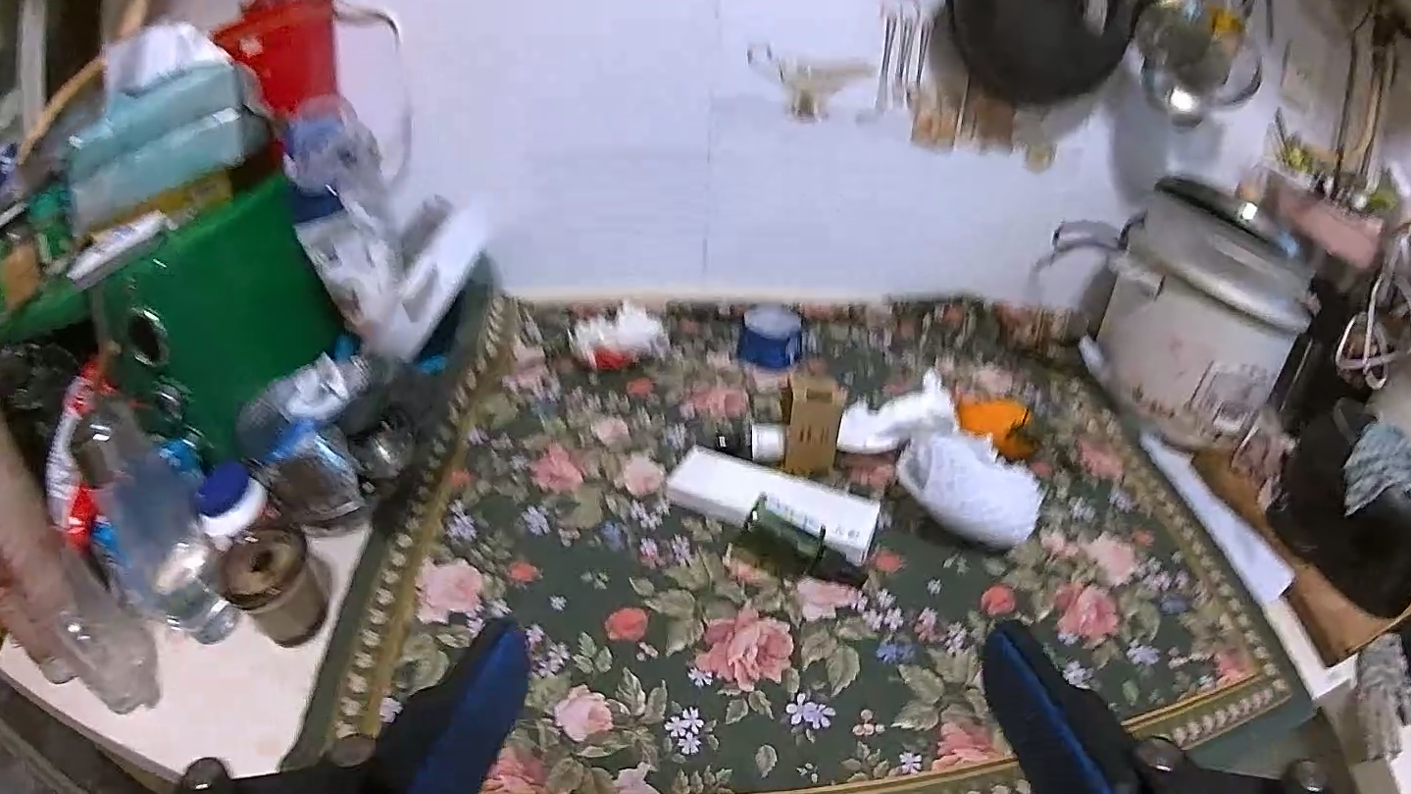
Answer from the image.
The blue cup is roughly 6.4 centimetres across.
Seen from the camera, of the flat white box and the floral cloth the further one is the flat white box.
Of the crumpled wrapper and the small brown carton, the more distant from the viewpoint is the crumpled wrapper.
